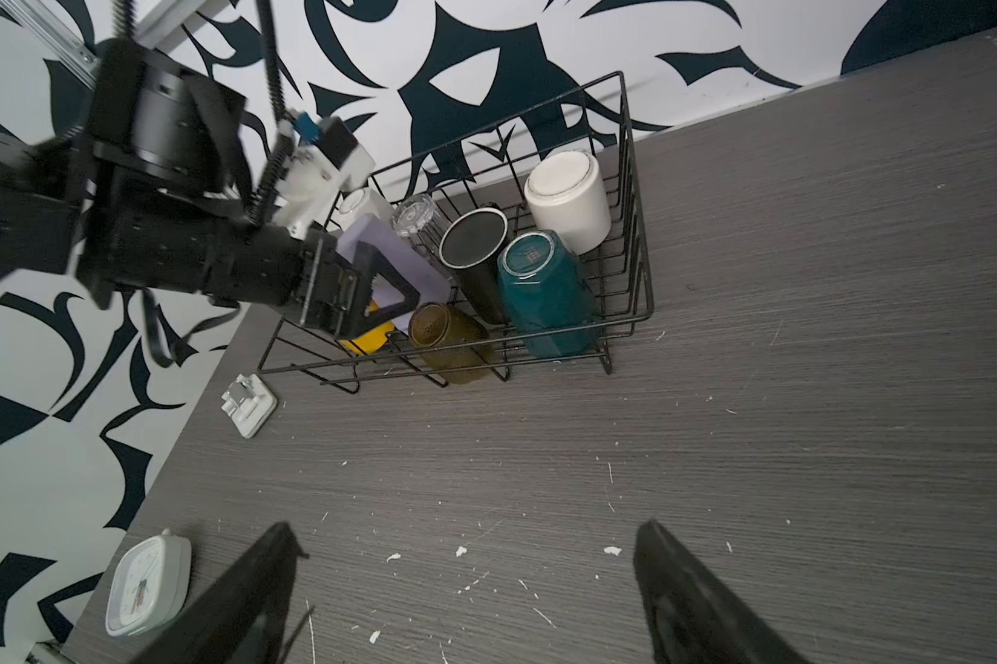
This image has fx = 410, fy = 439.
forward distance from the fingertips along the tool axis to the teal mug at pixel (547,297) (centimetres) = 25
TCP lateral offset to the teal mug at pixel (547,297) (centimetres; positive means right) = +7
fingertips to the black mug at pixel (475,239) (centimetres) = 35
